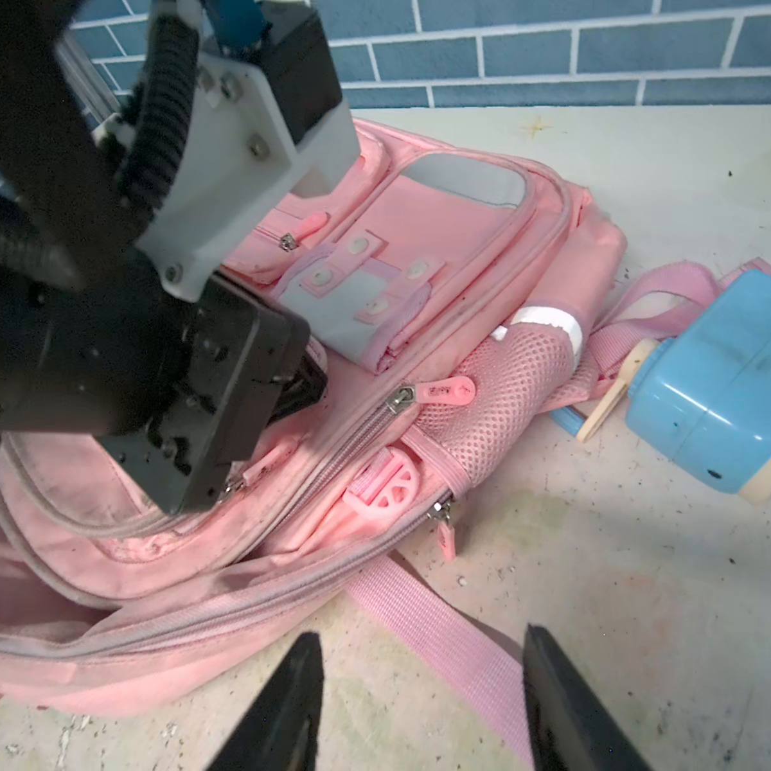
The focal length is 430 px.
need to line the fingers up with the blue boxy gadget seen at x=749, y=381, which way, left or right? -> right
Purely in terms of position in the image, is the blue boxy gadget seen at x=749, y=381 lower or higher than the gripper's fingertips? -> higher
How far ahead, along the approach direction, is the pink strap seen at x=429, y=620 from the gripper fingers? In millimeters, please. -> approx. 83 millimeters
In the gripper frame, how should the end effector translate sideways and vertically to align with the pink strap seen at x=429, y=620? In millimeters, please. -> 9 millimeters right, then 97 millimeters down
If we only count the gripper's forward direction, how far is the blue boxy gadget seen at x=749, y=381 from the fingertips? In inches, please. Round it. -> approx. 4 inches
